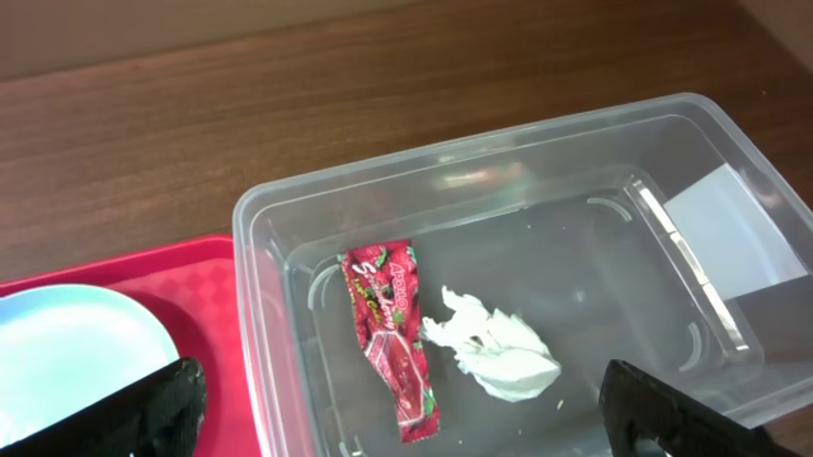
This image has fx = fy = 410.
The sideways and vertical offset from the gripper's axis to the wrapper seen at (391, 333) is 0.8 cm to the left and 11.1 cm down.
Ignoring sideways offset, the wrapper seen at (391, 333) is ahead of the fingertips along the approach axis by 15.4 cm.
